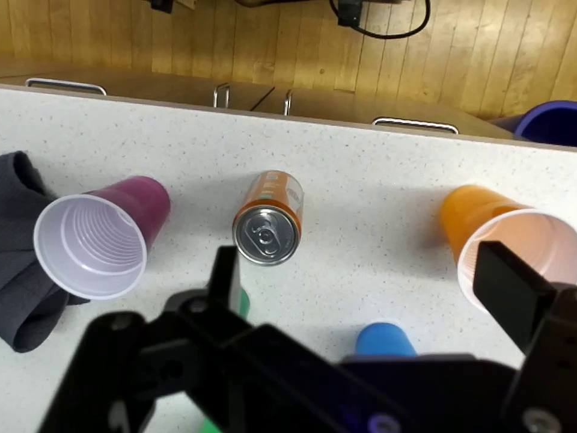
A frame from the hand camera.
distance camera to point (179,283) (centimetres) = 49.7
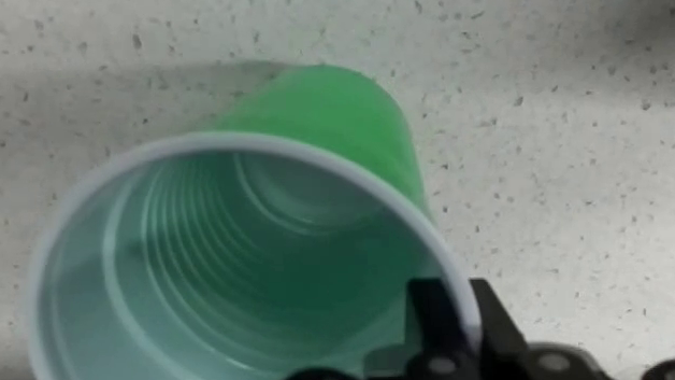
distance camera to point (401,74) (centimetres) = 28.0
